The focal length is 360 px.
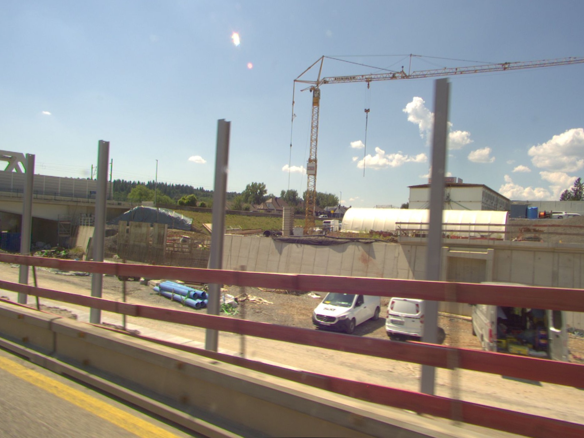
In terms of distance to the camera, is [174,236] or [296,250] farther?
[174,236]

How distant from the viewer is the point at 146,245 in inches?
1866

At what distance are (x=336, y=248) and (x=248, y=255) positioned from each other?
9599 millimetres

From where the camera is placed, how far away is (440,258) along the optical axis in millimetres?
5730

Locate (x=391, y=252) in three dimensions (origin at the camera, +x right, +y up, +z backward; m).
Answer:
(7.79, -2.50, -27.79)

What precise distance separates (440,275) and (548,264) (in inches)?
848

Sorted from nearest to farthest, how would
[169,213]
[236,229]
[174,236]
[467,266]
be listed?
[467,266] → [174,236] → [169,213] → [236,229]

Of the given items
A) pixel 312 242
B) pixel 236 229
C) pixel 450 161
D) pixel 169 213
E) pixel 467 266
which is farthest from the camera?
pixel 236 229

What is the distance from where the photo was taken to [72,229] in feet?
201

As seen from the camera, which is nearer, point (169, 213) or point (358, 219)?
point (358, 219)

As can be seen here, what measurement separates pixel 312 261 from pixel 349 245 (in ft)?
12.3

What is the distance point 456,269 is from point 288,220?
27907 mm

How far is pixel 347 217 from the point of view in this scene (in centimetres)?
6474

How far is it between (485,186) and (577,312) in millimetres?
52781

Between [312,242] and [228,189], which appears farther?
[312,242]

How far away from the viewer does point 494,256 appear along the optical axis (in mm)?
23183

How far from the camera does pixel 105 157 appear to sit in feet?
37.6

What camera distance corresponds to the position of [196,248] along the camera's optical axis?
44.5m

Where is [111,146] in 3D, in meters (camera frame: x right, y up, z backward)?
(-5.63, 2.18, -11.49)

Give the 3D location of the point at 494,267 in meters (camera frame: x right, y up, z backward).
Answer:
(13.58, -3.12, -23.42)

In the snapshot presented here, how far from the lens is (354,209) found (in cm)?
6608

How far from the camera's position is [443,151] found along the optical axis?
19.0 ft

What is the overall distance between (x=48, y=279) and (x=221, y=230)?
2622 cm
